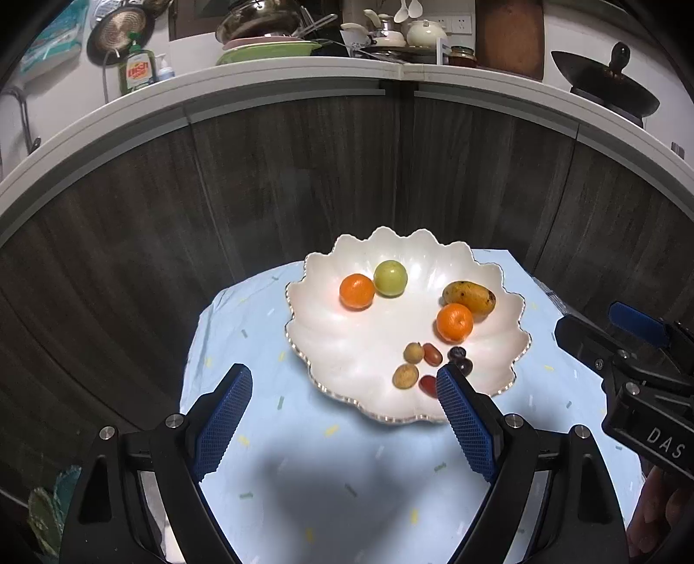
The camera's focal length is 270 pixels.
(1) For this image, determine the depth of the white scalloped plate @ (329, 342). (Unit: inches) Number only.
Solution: 12.2
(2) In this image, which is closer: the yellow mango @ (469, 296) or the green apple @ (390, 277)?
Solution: yellow mango
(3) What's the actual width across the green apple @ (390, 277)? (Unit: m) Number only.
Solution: 0.046
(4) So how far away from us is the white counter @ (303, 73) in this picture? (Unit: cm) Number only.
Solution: 29.9
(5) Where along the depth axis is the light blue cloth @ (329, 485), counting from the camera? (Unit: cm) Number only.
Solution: 20.3
